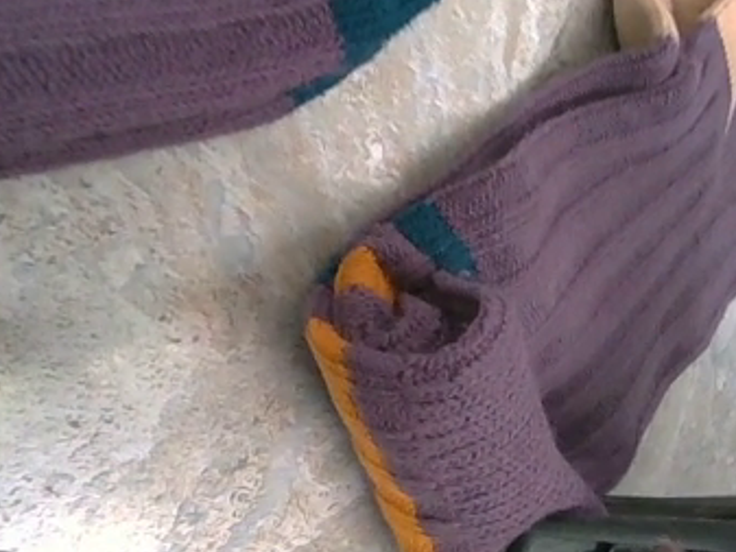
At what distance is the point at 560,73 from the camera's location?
0.626ft

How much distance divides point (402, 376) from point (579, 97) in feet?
0.28

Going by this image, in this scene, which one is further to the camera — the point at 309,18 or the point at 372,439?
the point at 372,439

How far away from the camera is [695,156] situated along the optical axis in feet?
0.70

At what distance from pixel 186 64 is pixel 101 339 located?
0.04 meters

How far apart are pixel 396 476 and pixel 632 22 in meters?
0.12

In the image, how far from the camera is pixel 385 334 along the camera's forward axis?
5.42 inches

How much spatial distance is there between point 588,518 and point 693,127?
0.342ft

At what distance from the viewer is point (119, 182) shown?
0.12m

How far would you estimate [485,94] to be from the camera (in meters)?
0.17

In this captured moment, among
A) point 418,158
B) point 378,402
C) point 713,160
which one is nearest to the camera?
point 378,402

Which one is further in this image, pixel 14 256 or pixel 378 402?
pixel 378 402

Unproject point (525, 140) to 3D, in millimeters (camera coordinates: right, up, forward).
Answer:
(31, 26, 170)

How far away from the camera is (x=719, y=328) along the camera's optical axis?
0.27 meters

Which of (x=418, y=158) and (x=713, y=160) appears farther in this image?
(x=713, y=160)

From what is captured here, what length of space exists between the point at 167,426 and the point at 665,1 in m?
0.15

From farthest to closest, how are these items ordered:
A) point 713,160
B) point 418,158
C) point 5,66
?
1. point 713,160
2. point 418,158
3. point 5,66

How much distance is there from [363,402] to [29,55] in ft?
0.23

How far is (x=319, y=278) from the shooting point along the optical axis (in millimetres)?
146

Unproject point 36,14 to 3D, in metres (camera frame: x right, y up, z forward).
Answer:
(-0.037, 0.029, 0.094)

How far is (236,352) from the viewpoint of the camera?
0.444ft

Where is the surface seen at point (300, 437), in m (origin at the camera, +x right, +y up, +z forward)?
(-0.012, -0.028, 0.147)

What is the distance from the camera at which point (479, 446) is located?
139 millimetres
